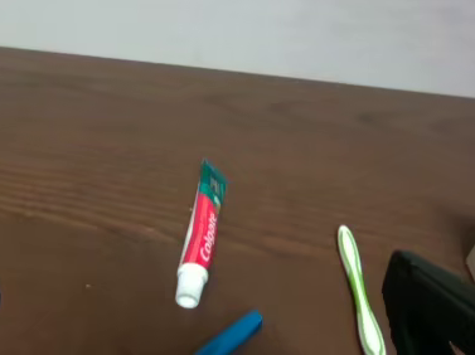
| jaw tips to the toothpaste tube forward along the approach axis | 168 mm |
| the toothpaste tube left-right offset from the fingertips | right by 15 mm |
